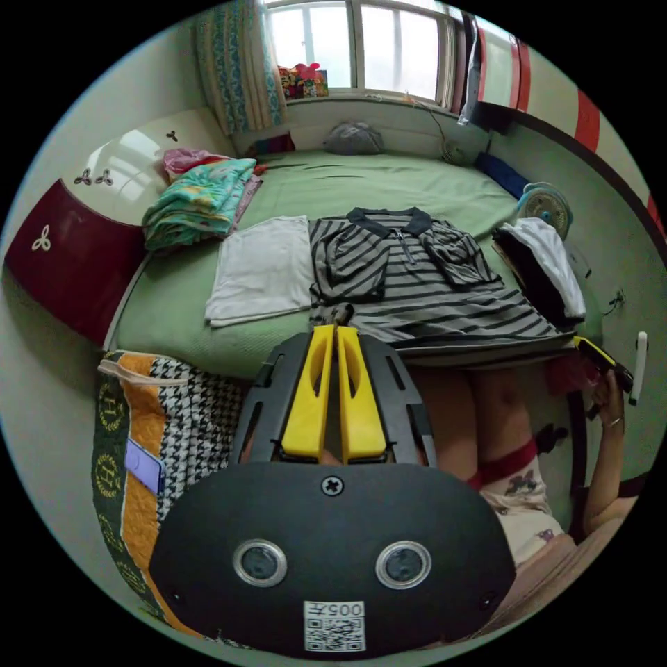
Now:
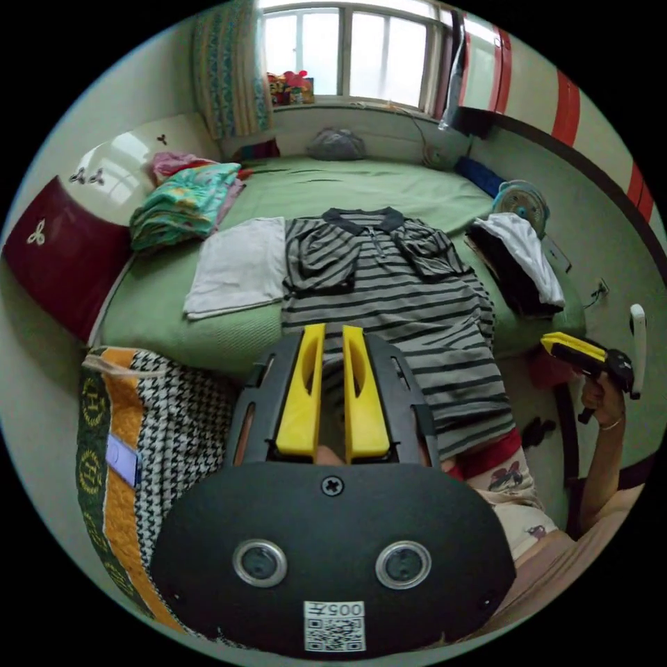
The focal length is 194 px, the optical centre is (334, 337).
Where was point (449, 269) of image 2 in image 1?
[478, 277]
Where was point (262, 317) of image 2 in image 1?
[290, 325]
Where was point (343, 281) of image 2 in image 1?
[373, 289]
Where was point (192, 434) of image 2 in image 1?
[216, 440]
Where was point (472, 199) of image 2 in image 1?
[495, 198]
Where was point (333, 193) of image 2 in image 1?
[355, 190]
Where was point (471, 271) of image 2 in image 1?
[498, 279]
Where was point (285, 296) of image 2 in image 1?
[313, 304]
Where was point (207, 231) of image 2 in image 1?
[225, 231]
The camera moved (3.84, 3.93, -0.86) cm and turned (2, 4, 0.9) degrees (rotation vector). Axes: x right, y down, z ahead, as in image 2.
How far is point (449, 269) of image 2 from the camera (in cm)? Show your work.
In image 1: (478, 277)
Lens distortion: too large to triangulate
Depth ≈ 52.3 cm
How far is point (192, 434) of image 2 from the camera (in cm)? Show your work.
In image 1: (216, 440)
Lens distortion: too large to triangulate
Depth ≈ 41.0 cm
